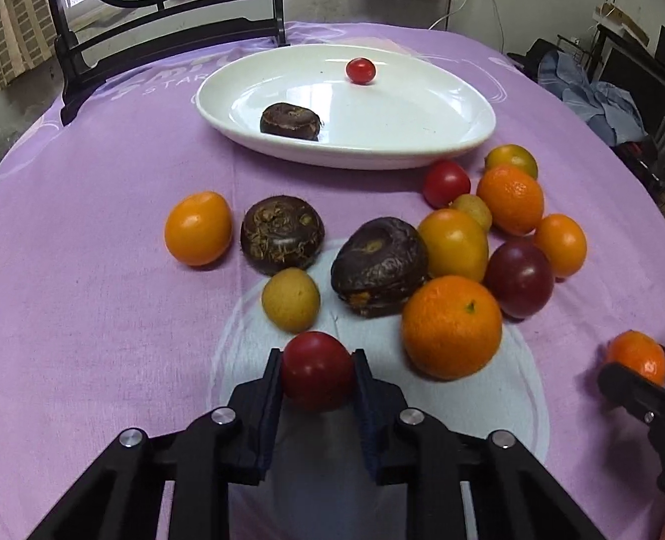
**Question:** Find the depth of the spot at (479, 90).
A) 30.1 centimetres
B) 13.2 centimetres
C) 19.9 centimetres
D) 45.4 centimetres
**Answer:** A

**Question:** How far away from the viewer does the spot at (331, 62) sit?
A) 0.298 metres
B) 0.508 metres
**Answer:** A

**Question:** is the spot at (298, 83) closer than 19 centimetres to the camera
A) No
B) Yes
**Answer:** A

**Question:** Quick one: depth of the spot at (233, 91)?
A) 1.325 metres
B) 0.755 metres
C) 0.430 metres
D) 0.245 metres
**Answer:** D

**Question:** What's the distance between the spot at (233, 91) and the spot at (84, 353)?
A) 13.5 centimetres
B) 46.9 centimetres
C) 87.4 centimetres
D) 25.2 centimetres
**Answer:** D

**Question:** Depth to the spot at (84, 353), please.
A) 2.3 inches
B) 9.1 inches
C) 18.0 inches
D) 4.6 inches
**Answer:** D

